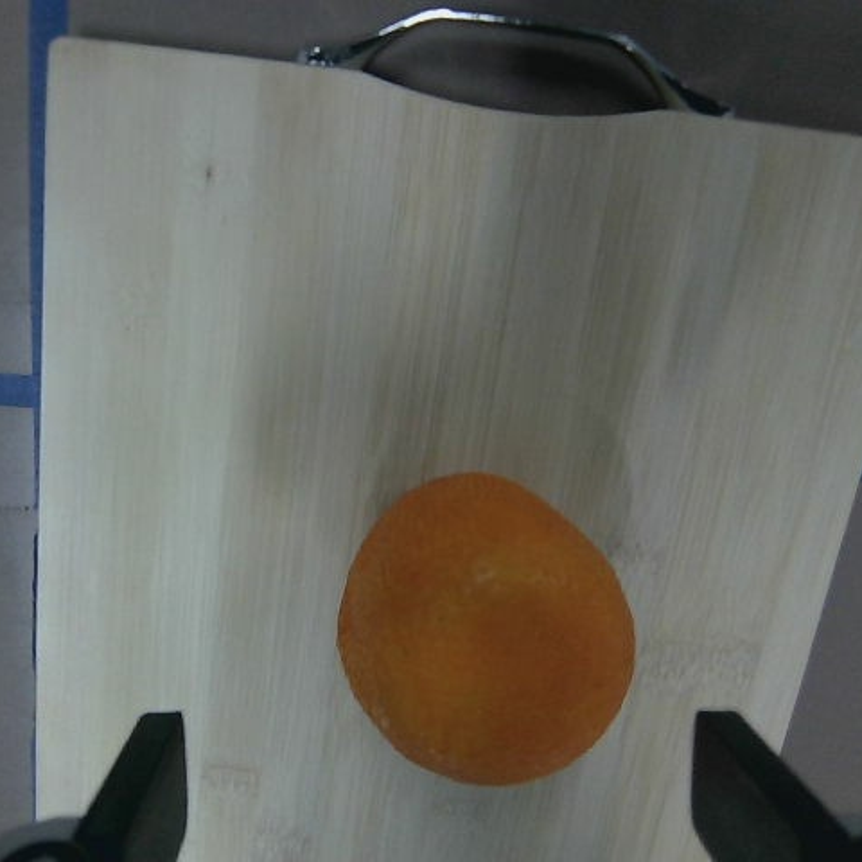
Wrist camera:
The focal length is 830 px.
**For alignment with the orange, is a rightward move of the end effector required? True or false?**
true

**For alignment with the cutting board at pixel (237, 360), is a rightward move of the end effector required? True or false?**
false

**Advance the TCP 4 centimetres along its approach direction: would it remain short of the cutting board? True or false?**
true

